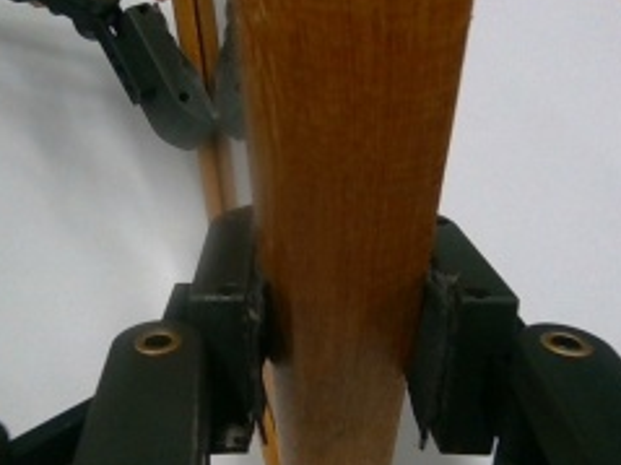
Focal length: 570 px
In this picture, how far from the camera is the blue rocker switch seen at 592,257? I don't see a blue rocker switch.
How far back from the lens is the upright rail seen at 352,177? The camera sees the upright rail seen at 352,177 at a depth of 6.7 cm.
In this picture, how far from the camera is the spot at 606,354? The z-distance from the camera to the spot at 606,354 is 7.1 cm.
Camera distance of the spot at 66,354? Along the camera's viewing axis, the spot at 66,354 is 21.6 cm out.
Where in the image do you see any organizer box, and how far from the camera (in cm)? I can't see the organizer box here.
